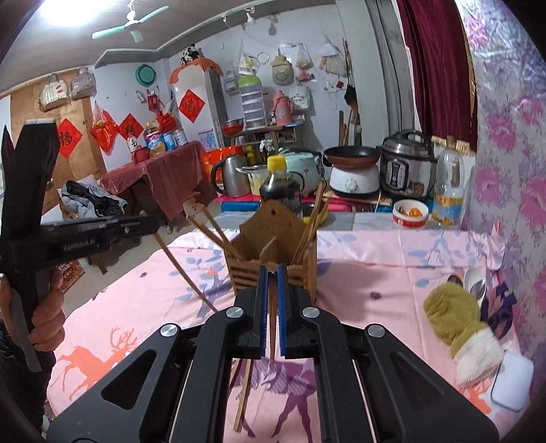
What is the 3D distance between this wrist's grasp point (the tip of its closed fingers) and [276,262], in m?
0.236

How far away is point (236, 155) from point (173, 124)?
211.0 cm

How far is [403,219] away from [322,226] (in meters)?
0.266

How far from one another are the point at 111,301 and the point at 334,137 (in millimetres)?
2399

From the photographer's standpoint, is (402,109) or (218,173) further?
(402,109)

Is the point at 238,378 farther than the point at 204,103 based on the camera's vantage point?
No

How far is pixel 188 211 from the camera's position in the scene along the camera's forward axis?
2051 mm

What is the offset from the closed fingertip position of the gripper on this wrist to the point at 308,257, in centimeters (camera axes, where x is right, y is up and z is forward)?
(4.8, -2.0, 16.5)

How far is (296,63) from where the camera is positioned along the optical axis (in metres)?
1.857

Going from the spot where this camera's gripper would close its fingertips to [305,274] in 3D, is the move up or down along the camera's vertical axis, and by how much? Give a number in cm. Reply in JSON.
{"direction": "down", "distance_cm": 4.6}

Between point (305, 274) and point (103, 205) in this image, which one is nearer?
point (305, 274)

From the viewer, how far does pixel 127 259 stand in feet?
5.195

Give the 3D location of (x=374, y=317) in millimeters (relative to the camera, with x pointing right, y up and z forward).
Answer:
(173, -171, 303)

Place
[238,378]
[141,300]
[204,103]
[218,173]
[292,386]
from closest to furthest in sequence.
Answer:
[292,386]
[238,378]
[141,300]
[218,173]
[204,103]

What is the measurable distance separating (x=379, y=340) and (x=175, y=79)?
294.8 cm

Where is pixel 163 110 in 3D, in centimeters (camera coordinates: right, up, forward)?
(-158.6, 155.1, 245.2)

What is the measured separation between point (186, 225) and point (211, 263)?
5.324 feet

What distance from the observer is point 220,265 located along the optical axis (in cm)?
52.5

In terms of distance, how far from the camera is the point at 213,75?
2.048 metres

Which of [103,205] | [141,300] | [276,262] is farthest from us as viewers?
[103,205]

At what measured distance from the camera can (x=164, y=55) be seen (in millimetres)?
2007

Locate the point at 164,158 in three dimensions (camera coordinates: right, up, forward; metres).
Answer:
(-0.961, 0.526, 1.618)

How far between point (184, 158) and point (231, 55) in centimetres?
147.5

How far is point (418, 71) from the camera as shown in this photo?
0.599 metres

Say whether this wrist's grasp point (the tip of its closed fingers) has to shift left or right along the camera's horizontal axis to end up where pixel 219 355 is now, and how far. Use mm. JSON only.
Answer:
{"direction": "left", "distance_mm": 18}

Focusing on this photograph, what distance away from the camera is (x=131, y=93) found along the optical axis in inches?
76.74

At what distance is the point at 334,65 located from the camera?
1730 millimetres
